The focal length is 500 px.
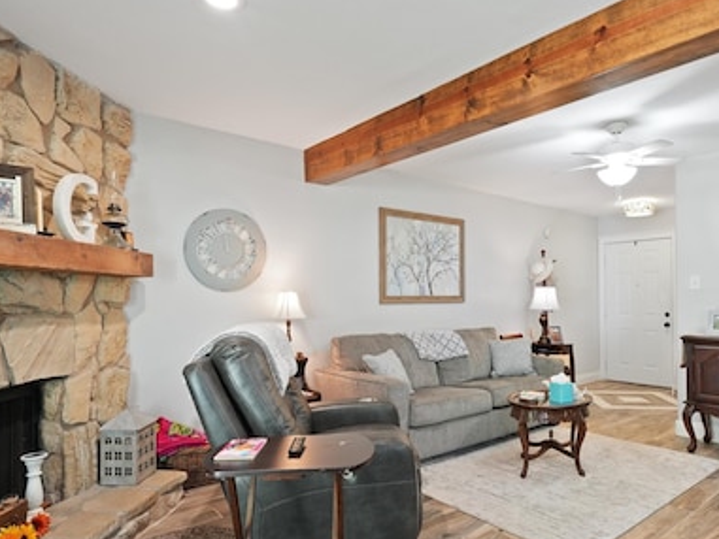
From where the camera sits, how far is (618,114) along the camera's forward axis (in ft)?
9.85

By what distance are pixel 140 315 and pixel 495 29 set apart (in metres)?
2.65

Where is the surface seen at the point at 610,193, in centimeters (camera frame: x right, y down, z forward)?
(271, -81, 520)

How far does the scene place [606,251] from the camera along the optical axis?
21.9 ft

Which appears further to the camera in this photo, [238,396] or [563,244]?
[563,244]

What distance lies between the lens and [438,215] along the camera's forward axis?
502 centimetres

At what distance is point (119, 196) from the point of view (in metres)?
3.22

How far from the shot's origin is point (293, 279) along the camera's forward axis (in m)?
4.03

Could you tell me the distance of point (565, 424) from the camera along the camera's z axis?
424cm

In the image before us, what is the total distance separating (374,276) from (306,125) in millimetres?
1543

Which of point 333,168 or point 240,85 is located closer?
point 240,85

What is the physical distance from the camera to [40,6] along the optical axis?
2.23 m

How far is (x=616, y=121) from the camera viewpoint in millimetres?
3112

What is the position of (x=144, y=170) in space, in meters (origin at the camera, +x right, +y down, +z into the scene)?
(-1.36, -0.63, 3.40)

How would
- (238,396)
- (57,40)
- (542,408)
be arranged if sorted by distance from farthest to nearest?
1. (542,408)
2. (57,40)
3. (238,396)

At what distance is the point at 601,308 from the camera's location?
6.65 metres

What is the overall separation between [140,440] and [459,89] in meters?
2.56

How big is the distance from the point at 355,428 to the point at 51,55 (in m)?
2.42

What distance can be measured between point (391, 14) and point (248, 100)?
1257 millimetres

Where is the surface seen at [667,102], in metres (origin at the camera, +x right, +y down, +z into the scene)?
(1.79, -0.96, 2.81)

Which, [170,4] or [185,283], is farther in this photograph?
[185,283]

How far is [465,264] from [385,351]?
163cm

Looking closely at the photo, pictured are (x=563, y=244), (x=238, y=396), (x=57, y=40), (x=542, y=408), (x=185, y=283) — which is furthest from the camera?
(x=563, y=244)
